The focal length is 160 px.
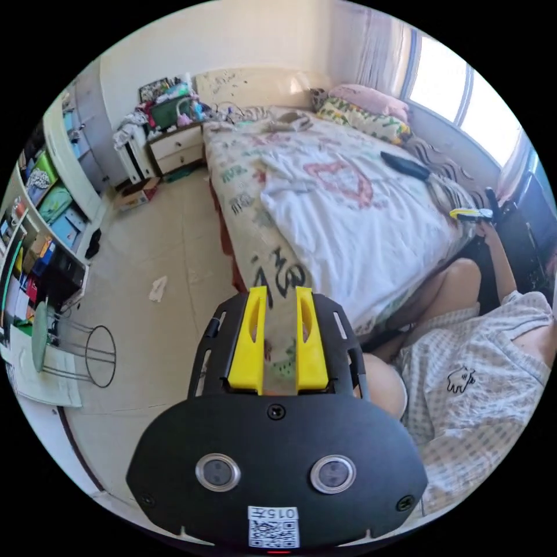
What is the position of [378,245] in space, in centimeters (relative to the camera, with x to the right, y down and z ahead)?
(23.2, -9.0, 34.0)

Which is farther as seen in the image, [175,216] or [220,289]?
[175,216]

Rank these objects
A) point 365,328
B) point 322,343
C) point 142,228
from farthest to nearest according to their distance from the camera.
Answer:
1. point 142,228
2. point 365,328
3. point 322,343

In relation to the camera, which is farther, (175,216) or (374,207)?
(175,216)

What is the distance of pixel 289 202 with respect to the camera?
1.266ft

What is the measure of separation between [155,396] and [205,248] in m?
0.892

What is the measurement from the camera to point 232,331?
0.271ft

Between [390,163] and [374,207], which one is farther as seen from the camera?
[390,163]

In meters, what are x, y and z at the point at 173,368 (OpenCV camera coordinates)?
(-0.533, 0.419, 0.643)

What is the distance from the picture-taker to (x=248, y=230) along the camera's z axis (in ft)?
1.159

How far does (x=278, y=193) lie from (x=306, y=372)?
0.446 metres

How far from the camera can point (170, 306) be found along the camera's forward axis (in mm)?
767

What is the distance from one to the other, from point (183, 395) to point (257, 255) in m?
0.781

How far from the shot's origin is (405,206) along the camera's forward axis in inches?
17.10

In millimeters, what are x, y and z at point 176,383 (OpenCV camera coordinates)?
(-515, 489, 613)

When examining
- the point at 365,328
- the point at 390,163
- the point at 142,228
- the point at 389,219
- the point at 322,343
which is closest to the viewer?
the point at 322,343

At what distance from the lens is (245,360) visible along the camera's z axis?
6.9cm

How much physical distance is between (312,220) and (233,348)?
0.347m

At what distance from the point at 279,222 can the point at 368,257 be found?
209 mm

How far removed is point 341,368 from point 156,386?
0.980m

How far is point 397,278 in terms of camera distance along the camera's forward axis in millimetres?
330

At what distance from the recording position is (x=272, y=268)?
0.302 metres

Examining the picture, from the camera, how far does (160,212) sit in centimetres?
108.7
